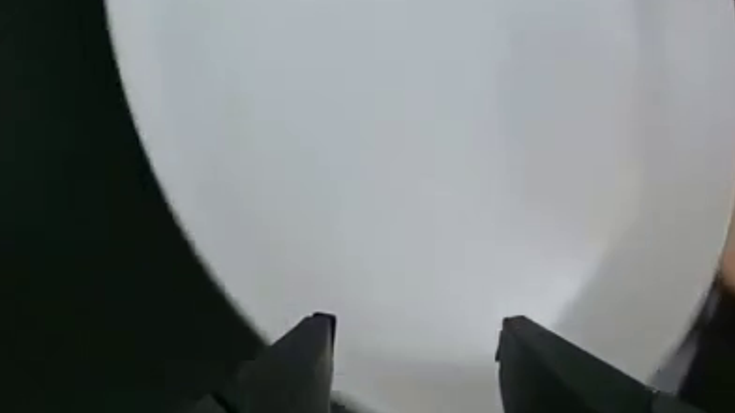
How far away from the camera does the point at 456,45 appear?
0.219 metres

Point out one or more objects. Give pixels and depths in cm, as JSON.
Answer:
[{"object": "plate", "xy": [413, 136], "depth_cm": 20.5}]

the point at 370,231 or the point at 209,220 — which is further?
the point at 370,231

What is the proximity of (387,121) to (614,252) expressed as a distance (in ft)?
0.372

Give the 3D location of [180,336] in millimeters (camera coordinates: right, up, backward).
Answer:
(-50, -35, -163)

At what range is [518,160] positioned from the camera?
22.9 cm

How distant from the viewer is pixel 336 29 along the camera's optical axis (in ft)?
0.636

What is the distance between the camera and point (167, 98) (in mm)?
153

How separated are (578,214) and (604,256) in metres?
0.020

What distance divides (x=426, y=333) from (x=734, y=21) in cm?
20.1

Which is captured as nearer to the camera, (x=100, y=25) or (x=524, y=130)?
(x=100, y=25)

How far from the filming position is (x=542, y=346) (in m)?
0.088

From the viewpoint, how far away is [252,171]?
0.566 ft

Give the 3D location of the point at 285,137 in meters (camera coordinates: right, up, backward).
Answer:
(-0.024, 0.020, -0.181)

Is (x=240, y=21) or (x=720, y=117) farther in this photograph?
(x=720, y=117)

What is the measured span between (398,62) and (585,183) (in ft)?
0.314

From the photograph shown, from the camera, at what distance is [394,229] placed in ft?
0.650

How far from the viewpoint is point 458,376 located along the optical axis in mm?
197
